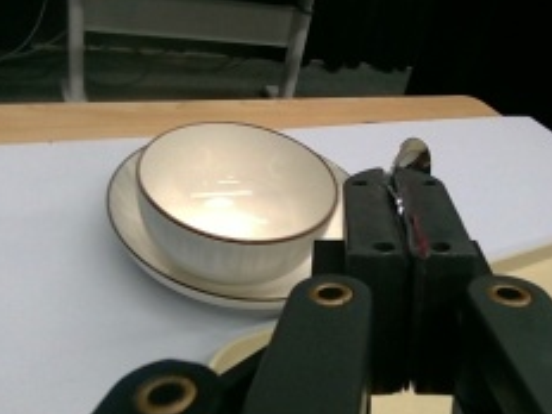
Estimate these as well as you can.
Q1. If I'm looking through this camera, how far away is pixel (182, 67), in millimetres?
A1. 2052

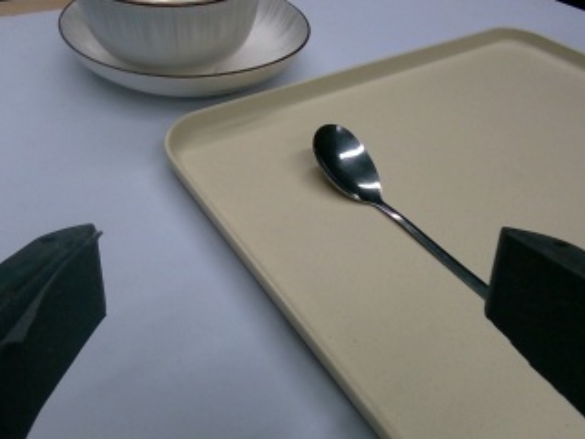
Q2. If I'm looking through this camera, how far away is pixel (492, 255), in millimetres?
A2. 211

